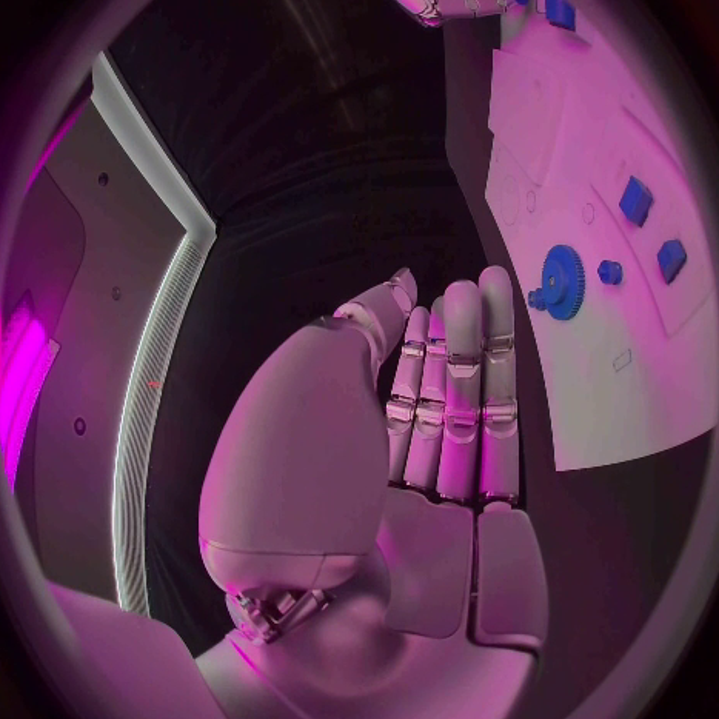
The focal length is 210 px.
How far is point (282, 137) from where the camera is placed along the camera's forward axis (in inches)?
44.31

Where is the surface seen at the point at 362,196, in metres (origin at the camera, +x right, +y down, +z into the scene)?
(0.016, -0.730, 1.040)

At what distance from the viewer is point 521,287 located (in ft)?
0.793

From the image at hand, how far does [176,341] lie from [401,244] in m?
1.501

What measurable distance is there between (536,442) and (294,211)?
144.4 centimetres

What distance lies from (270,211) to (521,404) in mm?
1630

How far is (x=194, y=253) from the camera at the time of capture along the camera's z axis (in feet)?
4.357

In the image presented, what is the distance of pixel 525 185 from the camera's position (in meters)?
0.180

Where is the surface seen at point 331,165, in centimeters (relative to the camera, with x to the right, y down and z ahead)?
(-19.2, -106.7, 120.2)

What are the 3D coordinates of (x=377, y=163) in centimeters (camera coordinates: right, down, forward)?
(11.3, -98.6, 110.1)

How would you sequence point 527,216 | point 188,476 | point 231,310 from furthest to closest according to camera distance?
1. point 231,310
2. point 188,476
3. point 527,216

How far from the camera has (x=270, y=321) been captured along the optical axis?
911 mm

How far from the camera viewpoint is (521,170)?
18.0 cm

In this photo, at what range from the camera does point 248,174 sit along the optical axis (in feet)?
4.301

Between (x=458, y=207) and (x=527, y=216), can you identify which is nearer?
(x=527, y=216)

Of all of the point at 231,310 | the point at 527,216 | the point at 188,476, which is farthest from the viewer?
the point at 231,310

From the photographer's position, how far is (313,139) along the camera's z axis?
3.661 feet

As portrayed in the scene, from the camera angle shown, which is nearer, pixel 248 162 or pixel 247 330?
pixel 247 330

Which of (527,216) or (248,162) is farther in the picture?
(248,162)

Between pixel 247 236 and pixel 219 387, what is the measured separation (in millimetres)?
914

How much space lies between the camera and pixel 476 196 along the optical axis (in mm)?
373

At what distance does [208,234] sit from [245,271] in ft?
2.911

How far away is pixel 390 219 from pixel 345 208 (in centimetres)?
28.3
